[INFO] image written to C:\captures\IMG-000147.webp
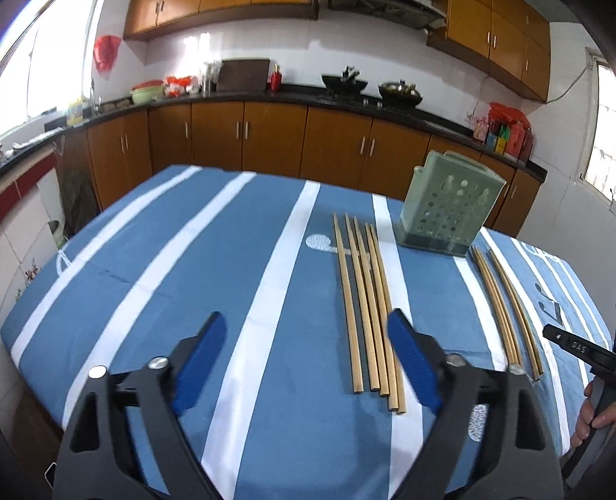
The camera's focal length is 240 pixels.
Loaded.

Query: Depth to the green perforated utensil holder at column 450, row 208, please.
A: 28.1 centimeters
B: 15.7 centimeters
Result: A
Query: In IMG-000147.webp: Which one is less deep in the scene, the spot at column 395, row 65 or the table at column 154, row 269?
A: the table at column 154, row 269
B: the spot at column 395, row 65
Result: A
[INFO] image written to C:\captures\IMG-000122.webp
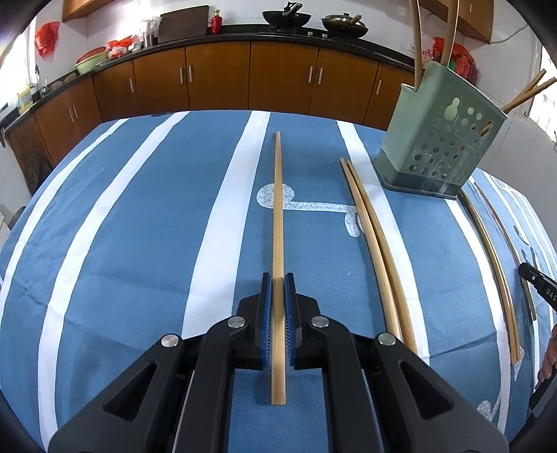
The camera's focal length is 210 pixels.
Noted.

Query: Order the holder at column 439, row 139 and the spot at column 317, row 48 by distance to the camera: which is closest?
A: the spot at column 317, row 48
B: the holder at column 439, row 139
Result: B
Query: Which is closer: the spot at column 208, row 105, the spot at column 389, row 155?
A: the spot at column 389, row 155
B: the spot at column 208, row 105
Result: A
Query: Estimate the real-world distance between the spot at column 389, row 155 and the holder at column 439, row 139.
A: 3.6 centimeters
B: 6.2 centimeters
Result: B
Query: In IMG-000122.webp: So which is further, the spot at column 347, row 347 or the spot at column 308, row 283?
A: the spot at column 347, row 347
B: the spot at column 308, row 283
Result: B
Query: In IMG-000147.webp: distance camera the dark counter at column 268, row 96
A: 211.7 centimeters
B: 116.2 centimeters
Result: B
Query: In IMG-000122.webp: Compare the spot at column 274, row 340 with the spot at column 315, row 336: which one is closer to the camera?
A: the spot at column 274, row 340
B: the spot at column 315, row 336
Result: B
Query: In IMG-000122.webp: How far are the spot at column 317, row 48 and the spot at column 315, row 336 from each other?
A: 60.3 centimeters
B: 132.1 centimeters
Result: B
